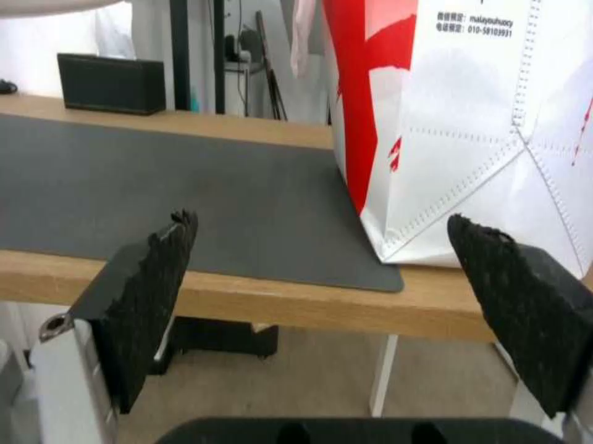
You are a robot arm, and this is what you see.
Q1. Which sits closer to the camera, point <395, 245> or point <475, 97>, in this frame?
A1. point <475, 97>

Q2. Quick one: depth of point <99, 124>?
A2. 634 millimetres

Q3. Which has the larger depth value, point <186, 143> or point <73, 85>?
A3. point <73, 85>

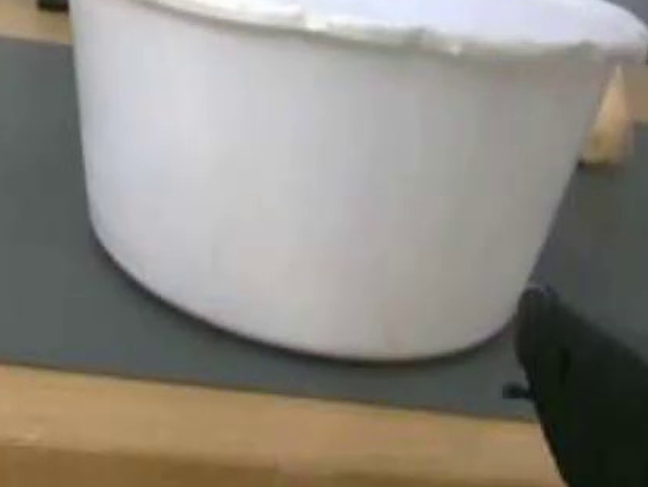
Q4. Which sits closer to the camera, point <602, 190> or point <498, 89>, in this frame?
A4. point <498, 89>

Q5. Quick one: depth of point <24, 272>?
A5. 298 millimetres

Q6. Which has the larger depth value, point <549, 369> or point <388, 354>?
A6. point <388, 354>

